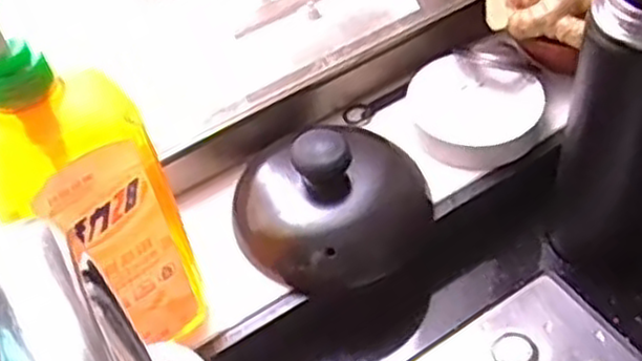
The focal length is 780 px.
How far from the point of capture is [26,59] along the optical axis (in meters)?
0.377

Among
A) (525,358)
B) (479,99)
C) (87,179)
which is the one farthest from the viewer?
(479,99)

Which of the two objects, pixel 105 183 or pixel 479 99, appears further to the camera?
pixel 479 99

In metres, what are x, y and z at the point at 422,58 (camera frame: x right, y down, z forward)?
(0.086, -0.104, 0.658)

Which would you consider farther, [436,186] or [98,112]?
[436,186]

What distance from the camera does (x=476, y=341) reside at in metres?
0.574

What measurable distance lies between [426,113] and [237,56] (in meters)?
0.288

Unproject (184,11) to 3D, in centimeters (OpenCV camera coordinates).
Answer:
(-14.3, -17.7, 80.7)

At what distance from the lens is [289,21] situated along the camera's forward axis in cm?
82.6

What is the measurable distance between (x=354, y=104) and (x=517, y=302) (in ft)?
0.701

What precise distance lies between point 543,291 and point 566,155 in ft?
0.350

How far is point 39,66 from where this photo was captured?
388 millimetres

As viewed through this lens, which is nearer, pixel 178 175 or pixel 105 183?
pixel 105 183

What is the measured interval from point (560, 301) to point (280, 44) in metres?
0.411

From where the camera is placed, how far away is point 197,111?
844 mm

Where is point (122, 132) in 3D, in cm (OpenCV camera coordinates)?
(-10.7, -2.6, 41.9)

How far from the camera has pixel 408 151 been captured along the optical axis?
2.014 ft

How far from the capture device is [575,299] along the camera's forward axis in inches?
22.98

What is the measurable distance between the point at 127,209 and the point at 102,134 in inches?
1.80

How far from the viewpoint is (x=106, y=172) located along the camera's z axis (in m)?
0.416

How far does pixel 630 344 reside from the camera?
1.824ft

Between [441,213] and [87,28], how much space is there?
421 mm

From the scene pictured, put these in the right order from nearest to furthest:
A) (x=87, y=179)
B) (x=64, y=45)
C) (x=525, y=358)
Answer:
(x=87, y=179), (x=525, y=358), (x=64, y=45)
